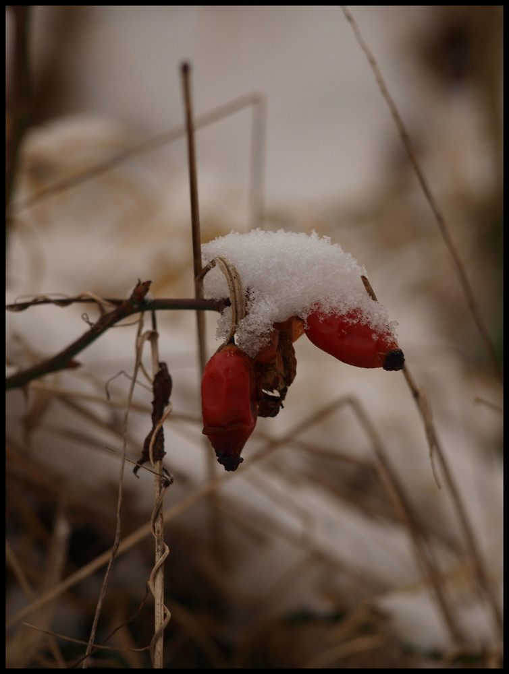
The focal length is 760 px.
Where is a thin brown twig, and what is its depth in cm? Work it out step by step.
Location: (429, 199)
Edges: (343, 5), (499, 379)
Size in pixels = sqrt((499 - 343)^2 + (379 - 5)^2) = 405 px
True size ≈ 7.0 cm
Distance = focal length * true size / size in pixels = 760 * 7.0 / 405 = 13.1 cm
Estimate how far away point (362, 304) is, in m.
0.09
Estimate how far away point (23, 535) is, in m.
0.15
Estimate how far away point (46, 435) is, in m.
0.15
